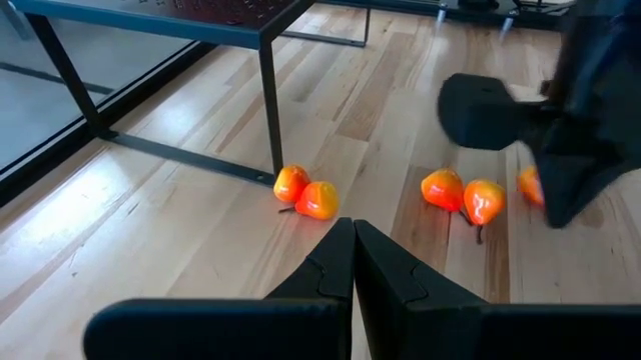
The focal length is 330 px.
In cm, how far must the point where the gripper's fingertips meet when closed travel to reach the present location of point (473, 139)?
13.2

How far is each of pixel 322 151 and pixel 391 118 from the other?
9.4 centimetres

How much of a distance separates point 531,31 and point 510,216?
0.425 m

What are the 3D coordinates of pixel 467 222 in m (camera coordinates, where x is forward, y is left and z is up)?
(0.263, -0.117, -0.033)

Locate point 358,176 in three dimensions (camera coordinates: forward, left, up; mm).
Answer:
(301, -33, 5)

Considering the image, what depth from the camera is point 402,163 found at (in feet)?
1.024

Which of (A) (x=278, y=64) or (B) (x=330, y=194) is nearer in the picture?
(B) (x=330, y=194)

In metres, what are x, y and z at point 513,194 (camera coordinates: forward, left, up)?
(0.283, -0.168, -0.011)

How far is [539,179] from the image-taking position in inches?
9.25

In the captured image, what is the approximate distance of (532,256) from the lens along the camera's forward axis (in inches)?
9.47

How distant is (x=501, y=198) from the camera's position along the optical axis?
24.9cm

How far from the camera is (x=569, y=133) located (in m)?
0.200

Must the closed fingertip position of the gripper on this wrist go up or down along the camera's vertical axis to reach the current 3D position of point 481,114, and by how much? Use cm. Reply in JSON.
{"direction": "up", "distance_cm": 6.0}

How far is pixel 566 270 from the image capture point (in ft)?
0.763

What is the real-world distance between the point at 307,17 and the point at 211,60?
0.210 metres

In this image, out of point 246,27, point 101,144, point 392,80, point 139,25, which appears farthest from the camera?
point 392,80

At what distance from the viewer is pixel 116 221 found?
0.869ft

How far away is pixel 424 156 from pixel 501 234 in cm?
10.1

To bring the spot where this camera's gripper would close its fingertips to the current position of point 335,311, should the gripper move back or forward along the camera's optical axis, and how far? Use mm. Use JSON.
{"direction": "back", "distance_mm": 75}

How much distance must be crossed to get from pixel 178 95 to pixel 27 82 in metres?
2.315

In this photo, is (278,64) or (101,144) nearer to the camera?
(101,144)

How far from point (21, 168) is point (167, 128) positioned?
12.8 centimetres

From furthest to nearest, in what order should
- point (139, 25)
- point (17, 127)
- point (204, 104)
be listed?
point (17, 127) → point (204, 104) → point (139, 25)

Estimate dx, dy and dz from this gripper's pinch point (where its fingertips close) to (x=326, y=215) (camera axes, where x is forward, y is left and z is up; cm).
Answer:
(14.3, 0.7, -0.7)

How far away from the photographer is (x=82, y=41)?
2402 mm

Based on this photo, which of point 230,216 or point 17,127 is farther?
point 17,127

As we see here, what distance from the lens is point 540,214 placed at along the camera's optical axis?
0.268m
